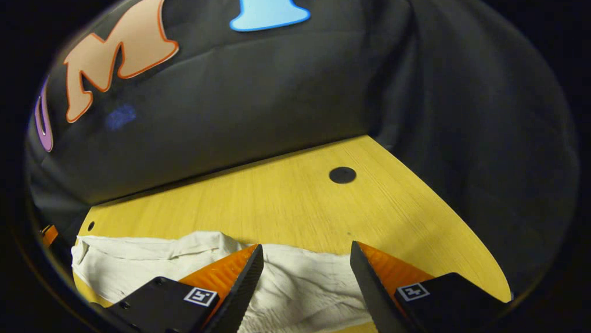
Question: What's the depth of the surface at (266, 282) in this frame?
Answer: Close to 0.187 metres.

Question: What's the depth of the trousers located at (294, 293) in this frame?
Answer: Close to 0.170 metres.

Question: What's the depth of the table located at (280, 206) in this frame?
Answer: Close to 0.323 metres.

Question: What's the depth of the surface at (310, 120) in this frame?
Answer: Close to 0.413 metres.

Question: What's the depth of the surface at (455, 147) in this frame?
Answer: Close to 0.408 metres.

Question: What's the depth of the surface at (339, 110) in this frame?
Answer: Close to 0.415 metres.

